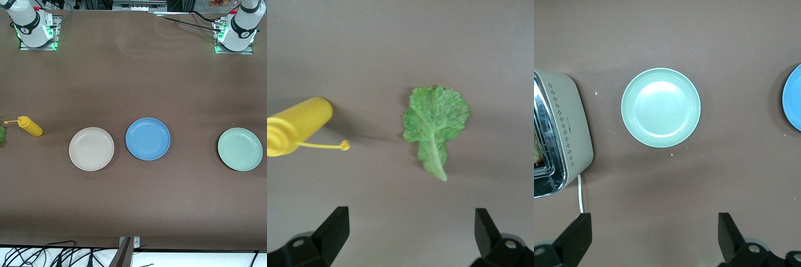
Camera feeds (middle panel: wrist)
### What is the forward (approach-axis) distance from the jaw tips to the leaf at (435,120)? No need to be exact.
22 cm

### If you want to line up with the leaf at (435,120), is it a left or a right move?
right

